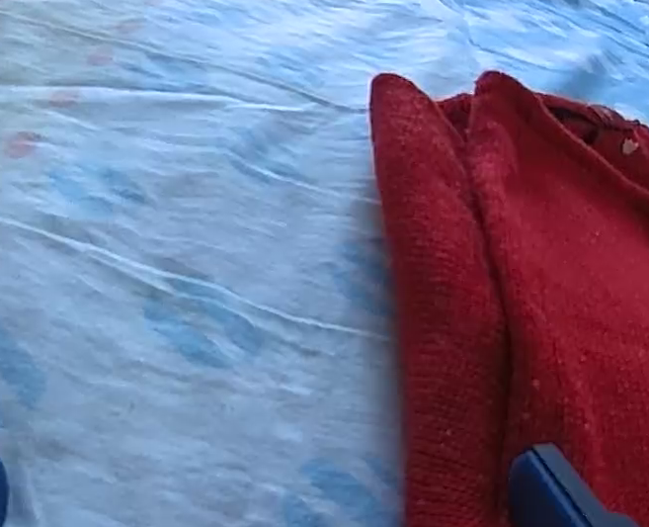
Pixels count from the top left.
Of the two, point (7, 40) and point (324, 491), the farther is point (7, 40).
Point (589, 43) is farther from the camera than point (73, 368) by 297 mm.
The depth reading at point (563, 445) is 111 mm.
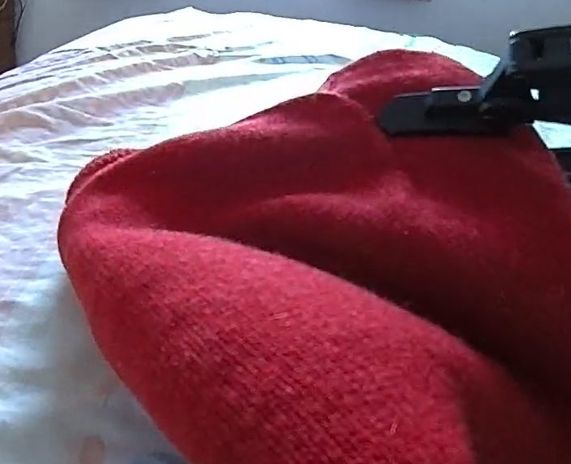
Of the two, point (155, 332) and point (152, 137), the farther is point (152, 137).
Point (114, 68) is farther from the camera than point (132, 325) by 565 mm.
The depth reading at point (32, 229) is 316 mm.
